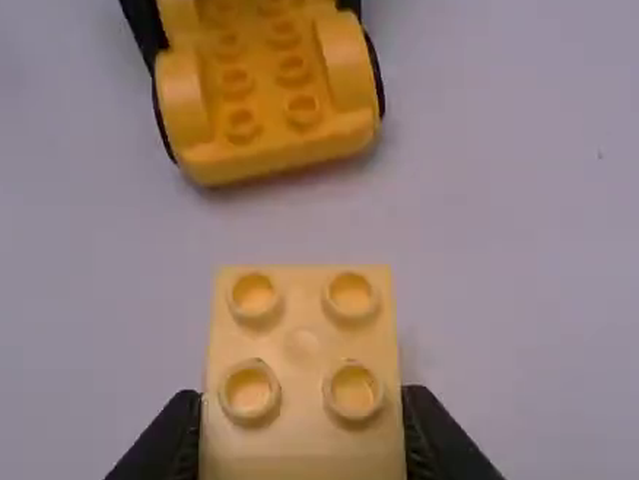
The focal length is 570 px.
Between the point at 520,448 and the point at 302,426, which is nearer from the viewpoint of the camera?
the point at 302,426

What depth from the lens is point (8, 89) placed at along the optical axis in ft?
0.671

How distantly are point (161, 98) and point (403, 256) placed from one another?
75 mm

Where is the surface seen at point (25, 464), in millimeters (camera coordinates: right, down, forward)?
(-66, 50, 128)

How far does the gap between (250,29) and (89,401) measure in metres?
0.111

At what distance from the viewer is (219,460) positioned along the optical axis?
88mm

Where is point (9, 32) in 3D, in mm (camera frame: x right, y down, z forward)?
(-127, -85, 225)

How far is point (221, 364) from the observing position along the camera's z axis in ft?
0.314

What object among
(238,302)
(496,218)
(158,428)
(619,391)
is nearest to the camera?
(158,428)

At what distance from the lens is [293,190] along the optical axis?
16.3 cm

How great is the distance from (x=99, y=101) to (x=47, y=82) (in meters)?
0.027

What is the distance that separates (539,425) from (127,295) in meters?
0.103

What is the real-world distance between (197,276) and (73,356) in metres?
0.036

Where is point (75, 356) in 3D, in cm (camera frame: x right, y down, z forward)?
(-6.1, 2.9, 14.1)

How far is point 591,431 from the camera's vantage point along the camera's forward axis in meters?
0.119

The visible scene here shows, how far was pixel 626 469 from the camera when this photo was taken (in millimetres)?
114

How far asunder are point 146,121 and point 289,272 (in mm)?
106

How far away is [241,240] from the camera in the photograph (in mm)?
155

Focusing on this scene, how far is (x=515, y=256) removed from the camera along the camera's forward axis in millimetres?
143

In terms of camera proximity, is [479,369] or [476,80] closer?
[479,369]

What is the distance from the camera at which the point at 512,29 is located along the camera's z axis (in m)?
0.191

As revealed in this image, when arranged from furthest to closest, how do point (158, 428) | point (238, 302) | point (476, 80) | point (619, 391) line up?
point (476, 80) → point (619, 391) → point (238, 302) → point (158, 428)

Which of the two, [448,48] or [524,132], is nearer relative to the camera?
[524,132]
